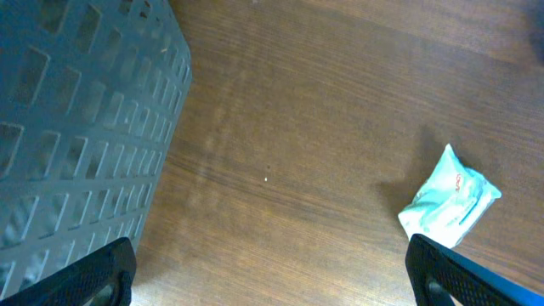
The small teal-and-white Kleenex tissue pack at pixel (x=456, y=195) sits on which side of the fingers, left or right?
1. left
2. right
2
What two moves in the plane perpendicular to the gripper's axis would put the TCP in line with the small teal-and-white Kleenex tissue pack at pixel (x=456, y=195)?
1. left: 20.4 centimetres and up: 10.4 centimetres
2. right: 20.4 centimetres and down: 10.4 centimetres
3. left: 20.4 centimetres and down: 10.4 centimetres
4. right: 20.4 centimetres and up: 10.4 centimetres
2
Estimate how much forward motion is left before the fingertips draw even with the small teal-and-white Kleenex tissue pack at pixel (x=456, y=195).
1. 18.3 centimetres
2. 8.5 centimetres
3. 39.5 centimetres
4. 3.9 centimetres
1
